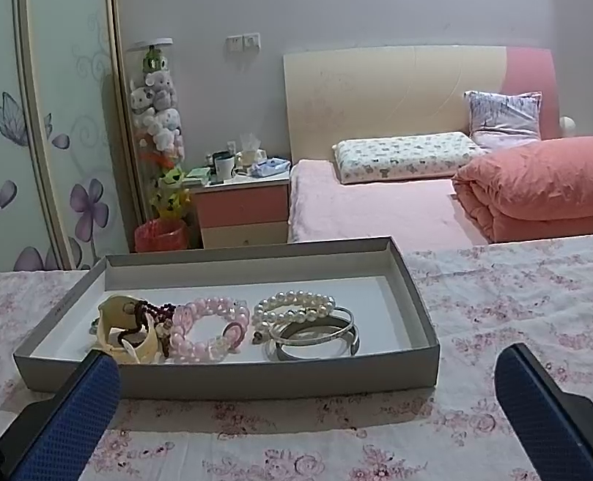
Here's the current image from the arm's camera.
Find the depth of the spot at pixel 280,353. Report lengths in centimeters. 34.1 cm from the camera.
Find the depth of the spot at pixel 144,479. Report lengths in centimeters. 23.6 cm from the camera.
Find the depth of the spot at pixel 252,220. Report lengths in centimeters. 209.4 cm from the camera.
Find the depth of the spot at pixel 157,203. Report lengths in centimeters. 220.5 cm from the camera.
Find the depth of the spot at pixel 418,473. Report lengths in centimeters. 22.6 cm from the camera.
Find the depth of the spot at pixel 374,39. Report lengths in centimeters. 212.1 cm from the camera.
